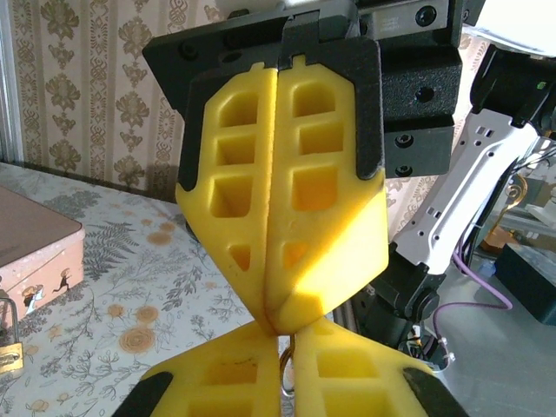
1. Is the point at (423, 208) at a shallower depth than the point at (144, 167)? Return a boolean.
true
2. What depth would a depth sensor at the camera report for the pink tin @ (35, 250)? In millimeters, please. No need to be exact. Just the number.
370
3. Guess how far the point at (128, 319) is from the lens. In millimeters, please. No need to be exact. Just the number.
425
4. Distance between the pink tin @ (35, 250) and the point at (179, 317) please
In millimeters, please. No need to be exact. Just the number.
185
